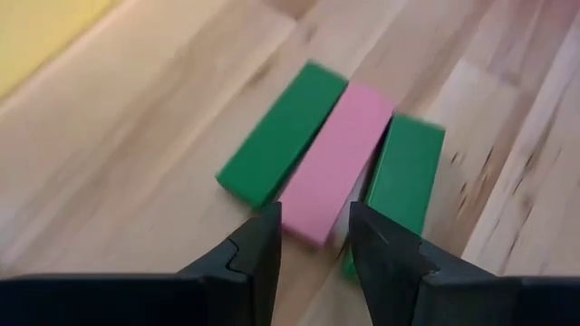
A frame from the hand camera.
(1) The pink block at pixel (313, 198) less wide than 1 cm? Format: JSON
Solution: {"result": false}
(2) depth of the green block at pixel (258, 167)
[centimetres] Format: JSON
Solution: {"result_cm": 12.8}
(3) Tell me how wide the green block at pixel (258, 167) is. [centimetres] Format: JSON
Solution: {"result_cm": 2.5}
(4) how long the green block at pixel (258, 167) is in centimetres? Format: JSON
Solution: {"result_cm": 7.6}
